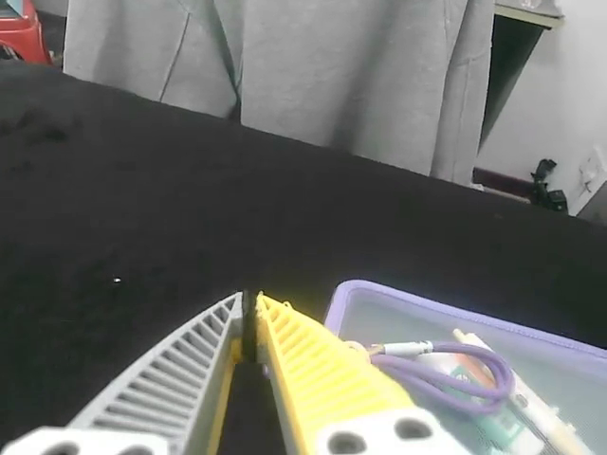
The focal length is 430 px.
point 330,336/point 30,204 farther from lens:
point 30,204
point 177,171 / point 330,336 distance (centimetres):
33
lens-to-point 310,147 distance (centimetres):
47
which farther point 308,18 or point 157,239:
point 308,18
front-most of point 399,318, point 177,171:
point 399,318
